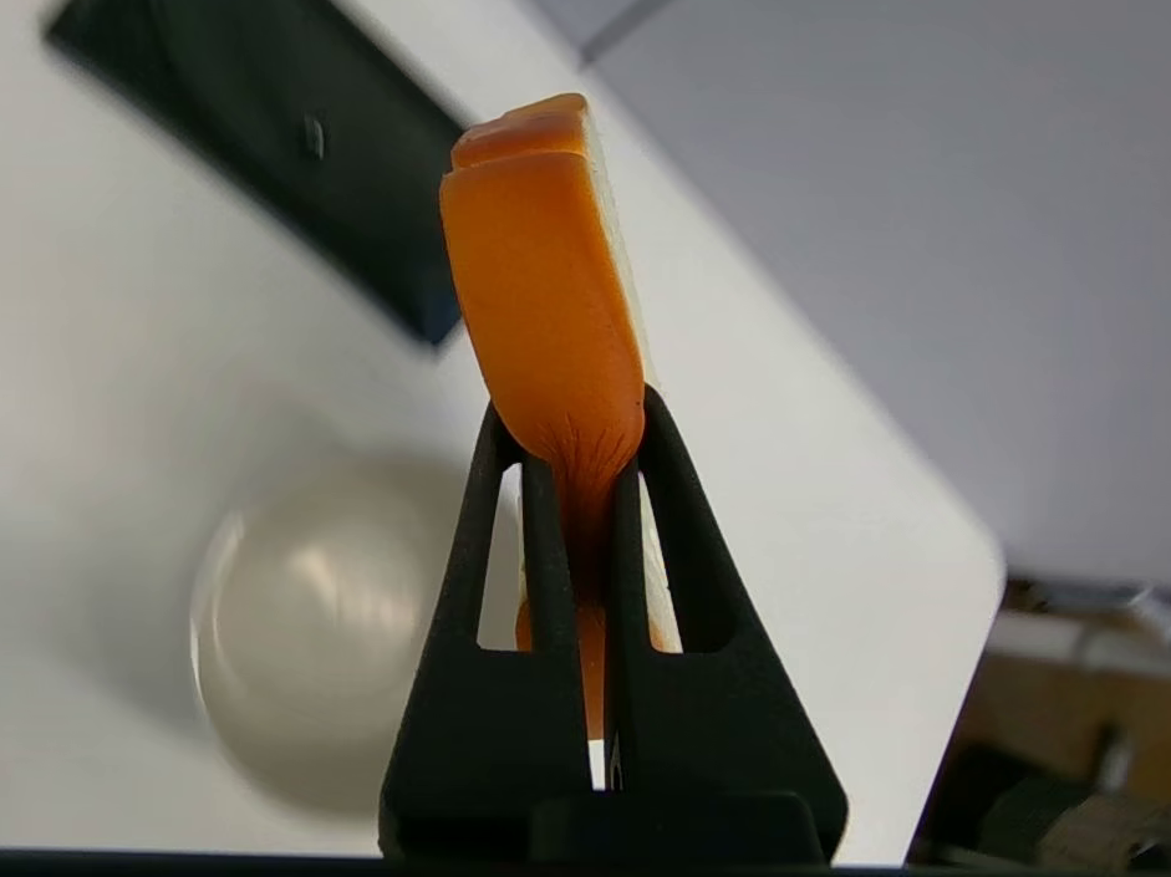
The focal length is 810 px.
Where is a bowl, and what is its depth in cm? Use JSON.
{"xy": [316, 635], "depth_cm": 28.5}
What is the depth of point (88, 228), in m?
0.27
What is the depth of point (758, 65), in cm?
31.4
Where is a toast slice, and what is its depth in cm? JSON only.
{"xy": [548, 294], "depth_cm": 11.0}
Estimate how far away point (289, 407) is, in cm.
30.1
